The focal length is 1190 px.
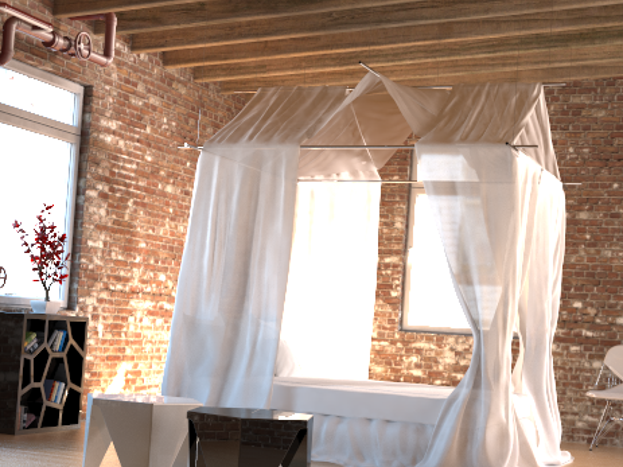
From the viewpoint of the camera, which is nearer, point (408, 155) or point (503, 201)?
point (503, 201)

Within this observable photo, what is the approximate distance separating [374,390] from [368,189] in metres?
2.35

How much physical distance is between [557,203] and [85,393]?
3986mm

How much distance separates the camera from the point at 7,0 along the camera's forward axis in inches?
329

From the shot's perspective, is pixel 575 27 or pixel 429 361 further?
pixel 429 361

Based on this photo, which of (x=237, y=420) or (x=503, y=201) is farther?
(x=503, y=201)

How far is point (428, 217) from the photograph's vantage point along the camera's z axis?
11.5 metres

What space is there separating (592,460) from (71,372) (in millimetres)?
4031

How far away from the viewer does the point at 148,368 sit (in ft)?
34.2

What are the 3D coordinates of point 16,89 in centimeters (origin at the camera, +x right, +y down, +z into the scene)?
(-217, -106, 864)

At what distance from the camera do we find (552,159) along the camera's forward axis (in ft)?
29.5

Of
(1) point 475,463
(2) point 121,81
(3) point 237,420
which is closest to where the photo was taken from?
(3) point 237,420

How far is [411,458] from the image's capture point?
24.7 feet

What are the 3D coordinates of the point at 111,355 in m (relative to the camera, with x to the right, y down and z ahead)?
(-1.67, 1.02, 9.82)

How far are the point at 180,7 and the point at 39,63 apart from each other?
3.92 feet

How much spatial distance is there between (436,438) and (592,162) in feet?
14.0

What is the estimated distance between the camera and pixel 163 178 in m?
10.6

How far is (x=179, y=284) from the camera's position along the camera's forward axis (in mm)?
8222

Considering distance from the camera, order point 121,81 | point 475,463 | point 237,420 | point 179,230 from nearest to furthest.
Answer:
point 237,420 → point 475,463 → point 121,81 → point 179,230

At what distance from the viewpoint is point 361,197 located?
9823 mm

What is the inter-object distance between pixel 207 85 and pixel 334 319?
290 cm

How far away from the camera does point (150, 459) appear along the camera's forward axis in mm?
5471

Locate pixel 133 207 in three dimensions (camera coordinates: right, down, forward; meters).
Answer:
(-1.52, -0.22, 10.10)
